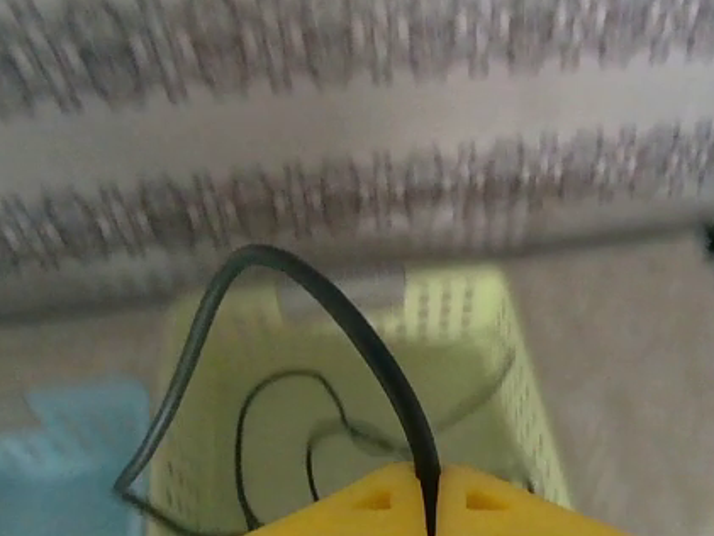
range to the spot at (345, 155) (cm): 44.6
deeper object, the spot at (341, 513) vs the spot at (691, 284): spot at (691, 284)
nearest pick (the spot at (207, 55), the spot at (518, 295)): spot at (207, 55)
